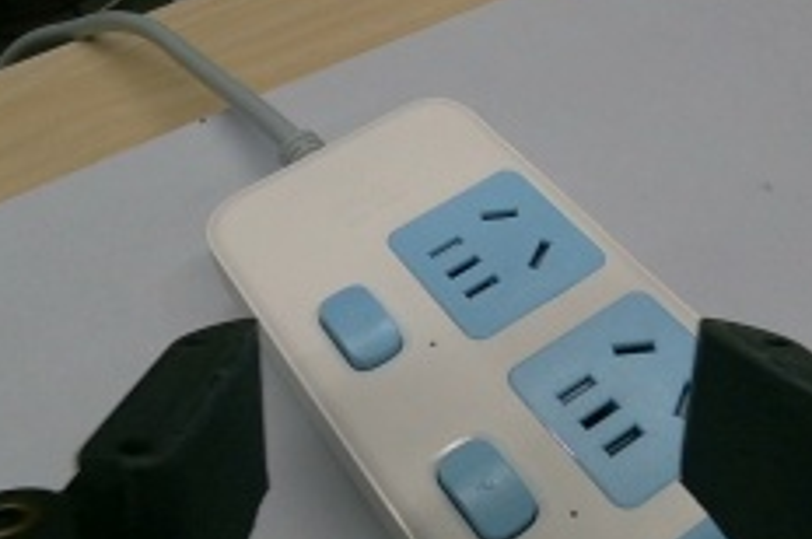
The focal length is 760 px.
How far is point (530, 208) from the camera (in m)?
0.16
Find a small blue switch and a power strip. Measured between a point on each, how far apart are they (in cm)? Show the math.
Small blue switch: pixel (358, 323), depth ≈ 14.9 cm
Power strip: pixel (481, 341), depth ≈ 14.6 cm
Gap across the image ≈ 2.4 cm
Depth gap = 14.9 − 14.6 = 0.3 cm
Straight-line distance = √(gap across the image² + depth gap²) = √(2.4² + 0.3²) = 2.4 cm
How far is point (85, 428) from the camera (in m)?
0.18
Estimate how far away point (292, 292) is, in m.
0.16
